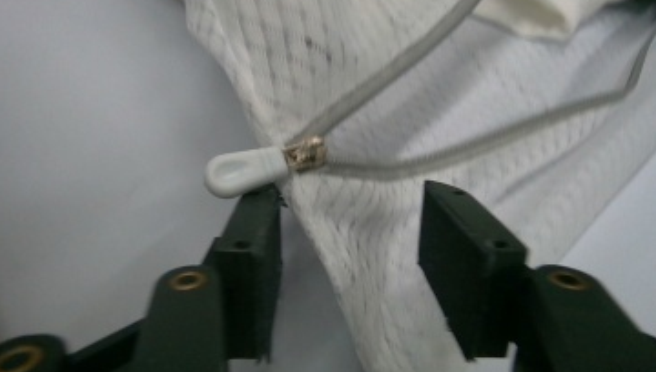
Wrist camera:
the surface at [613, 97] depth - 20.2 centimetres
nearest to cam (the surface at [580, 82]|the surface at [123, 77]) - the surface at [123, 77]
Distance (the surface at [613, 97], the surface at [461, 155]) - 9.5 centimetres
further back: the surface at [197, 81] or the surface at [172, 2] - the surface at [172, 2]
depth of the surface at [461, 155] - 17.0 centimetres
the surface at [2, 77] depth (from camera) - 14.1 centimetres
